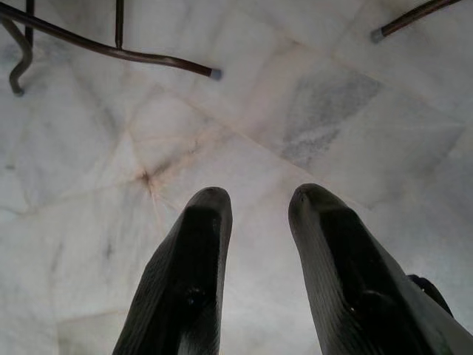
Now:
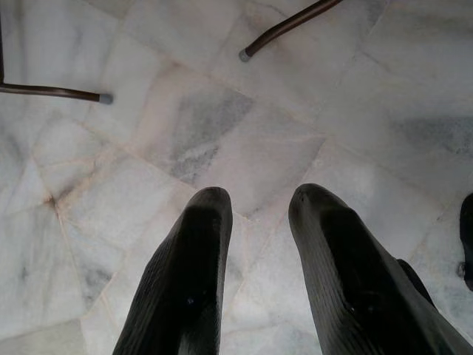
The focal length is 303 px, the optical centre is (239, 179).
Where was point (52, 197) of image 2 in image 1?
[145, 173]
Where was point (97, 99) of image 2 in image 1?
[209, 73]
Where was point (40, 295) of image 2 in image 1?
[124, 274]
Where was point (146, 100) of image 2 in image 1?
[258, 79]
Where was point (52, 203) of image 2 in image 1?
[146, 179]
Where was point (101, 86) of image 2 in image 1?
[210, 62]
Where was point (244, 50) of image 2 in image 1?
[380, 30]
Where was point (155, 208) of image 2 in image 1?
[262, 192]
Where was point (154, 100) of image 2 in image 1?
[267, 79]
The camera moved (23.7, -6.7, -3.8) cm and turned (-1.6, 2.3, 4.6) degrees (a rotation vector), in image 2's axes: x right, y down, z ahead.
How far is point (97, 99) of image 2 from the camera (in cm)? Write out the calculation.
In image 1: (209, 73)
Lens distortion: small
With the camera's turn undone = (209, 73) rotated by (1.6, -2.3, -4.6) degrees = (187, 66)
Parallax in x = 187 - 97 = 90 px
Pixels from centre = 187 - 239 = -52 px
Depth = (focal length * move right - pixels from centre * move ahead) / parallax = (303 * 23.7 - (-52) * (-3.8)) / 90 = (7181.1 - 197.6) / 90 = 6983.5 / 90 = 77.6 cm
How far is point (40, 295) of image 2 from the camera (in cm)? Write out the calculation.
In image 1: (124, 274)
Lens distortion: small
With the camera's turn undone = (124, 274) rotated by (1.6, -2.3, -4.6) degrees = (119, 276)
Parallax in x = 119 - 40 = 79 px
Pixels from centre = 119 - 239 = -120 px
Depth = (focal length * move right - pixels from centre * move ahead) / parallax = (303 * 23.7 - (-120) * (-3.8)) / 79 = (7181.1 - 456) / 79 = 6725.1 / 79 = 85.1 cm
